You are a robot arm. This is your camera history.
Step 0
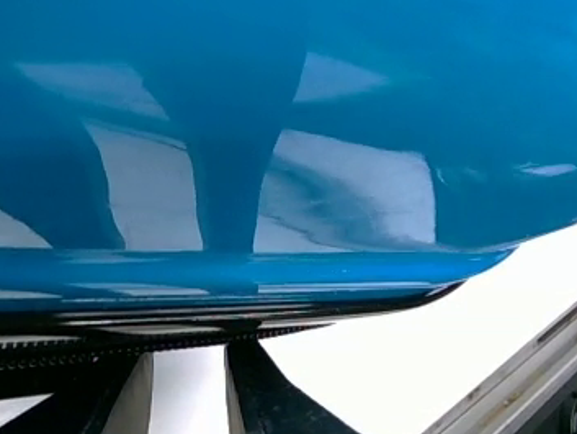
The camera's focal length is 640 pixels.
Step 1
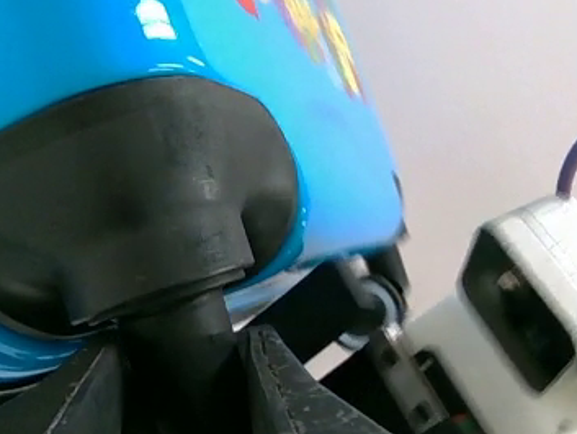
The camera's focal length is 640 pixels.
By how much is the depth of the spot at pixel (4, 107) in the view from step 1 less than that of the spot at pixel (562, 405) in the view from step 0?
31.6 cm
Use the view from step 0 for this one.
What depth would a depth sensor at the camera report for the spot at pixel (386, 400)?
about 33.1 cm
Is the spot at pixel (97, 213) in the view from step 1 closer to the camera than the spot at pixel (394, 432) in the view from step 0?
yes
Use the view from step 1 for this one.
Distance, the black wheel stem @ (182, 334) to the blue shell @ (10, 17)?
about 7.5 cm
